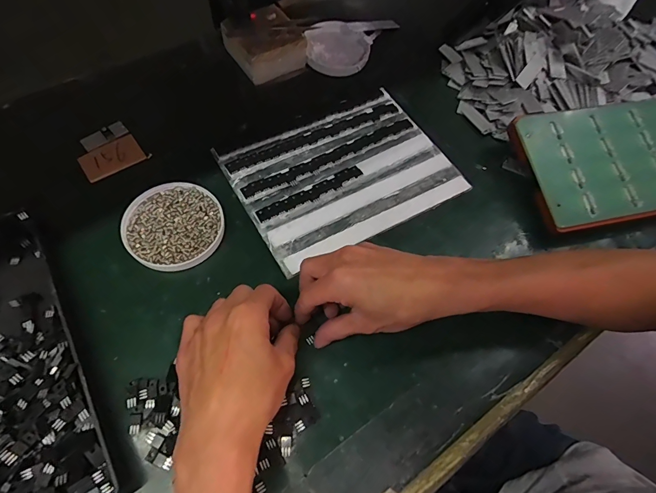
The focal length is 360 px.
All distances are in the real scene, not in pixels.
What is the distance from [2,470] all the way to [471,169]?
524 mm

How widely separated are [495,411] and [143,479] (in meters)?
0.30

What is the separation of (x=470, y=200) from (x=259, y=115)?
0.932 ft

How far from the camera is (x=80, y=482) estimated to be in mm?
267

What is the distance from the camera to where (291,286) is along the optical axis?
36.5 centimetres

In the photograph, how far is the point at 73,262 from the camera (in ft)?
1.18

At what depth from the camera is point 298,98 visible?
1.567 feet

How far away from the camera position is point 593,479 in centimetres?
41.3

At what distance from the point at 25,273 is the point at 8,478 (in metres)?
0.17

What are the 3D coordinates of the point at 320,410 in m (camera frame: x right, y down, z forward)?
(-0.006, 0.142, 0.314)

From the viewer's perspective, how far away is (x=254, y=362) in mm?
251

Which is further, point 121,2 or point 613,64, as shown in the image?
point 121,2

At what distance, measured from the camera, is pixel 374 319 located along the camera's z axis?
11.46 inches

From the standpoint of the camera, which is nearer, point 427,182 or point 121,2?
point 427,182

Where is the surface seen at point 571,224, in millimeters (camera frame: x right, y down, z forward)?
(261, -23, 390)

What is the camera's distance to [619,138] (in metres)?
0.43

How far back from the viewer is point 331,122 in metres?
0.46

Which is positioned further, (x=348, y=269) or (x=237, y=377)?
(x=348, y=269)

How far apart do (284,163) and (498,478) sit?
459 mm

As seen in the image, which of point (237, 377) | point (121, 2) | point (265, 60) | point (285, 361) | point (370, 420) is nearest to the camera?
point (237, 377)

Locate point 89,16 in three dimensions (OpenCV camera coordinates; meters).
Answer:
(-0.948, -0.911, 1.444)

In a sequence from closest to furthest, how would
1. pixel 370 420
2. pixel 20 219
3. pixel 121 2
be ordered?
pixel 370 420, pixel 20 219, pixel 121 2

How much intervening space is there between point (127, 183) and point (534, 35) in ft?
1.87
